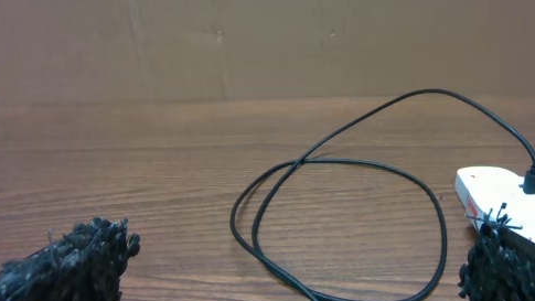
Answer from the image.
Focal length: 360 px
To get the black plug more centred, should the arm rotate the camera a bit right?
Yes.

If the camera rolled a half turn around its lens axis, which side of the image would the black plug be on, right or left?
Left.

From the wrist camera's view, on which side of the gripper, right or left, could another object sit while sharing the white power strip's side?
Right.

